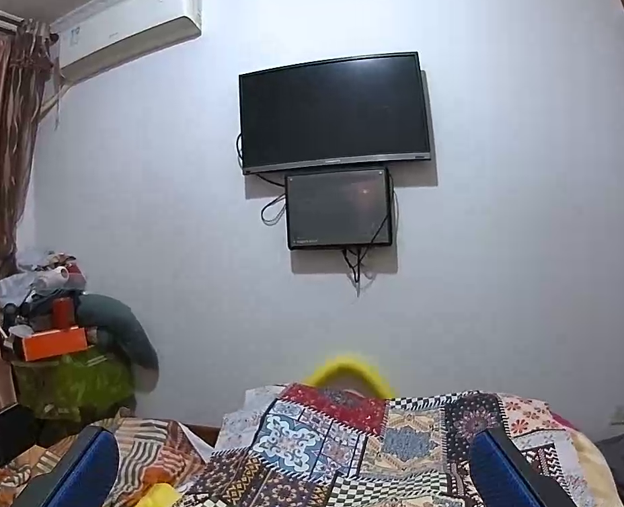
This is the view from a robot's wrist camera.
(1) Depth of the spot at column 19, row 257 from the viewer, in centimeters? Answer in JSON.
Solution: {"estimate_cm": 183.0}
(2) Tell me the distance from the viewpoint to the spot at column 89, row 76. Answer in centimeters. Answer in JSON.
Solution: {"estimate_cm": 189.5}
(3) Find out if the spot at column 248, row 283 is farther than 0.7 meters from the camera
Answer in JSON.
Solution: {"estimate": true}
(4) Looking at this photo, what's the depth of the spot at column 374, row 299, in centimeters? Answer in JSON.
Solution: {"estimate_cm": 156.3}
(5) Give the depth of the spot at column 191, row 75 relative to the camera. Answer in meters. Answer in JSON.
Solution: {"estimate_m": 1.732}
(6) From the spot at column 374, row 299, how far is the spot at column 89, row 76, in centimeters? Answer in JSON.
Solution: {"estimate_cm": 187.7}
